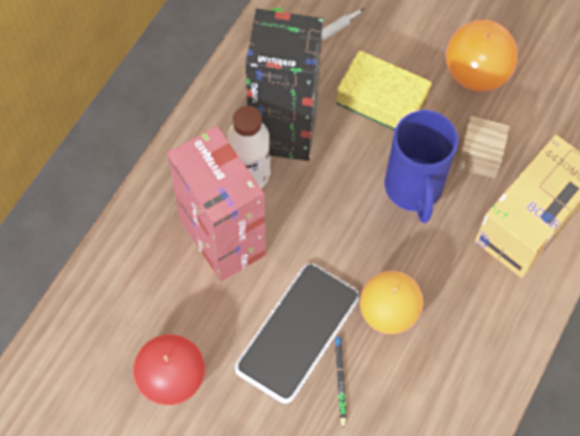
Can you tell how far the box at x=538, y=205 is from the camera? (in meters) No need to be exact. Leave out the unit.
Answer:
1.2
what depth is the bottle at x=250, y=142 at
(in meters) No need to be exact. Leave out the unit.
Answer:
1.2
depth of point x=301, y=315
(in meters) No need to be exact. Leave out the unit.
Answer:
1.2
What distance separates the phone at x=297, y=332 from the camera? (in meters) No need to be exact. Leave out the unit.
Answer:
1.2
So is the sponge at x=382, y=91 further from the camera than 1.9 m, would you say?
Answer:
no
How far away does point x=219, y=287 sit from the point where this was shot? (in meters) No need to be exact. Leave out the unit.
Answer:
1.3
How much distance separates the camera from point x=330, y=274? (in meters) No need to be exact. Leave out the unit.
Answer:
1.3
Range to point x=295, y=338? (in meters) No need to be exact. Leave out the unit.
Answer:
1.2
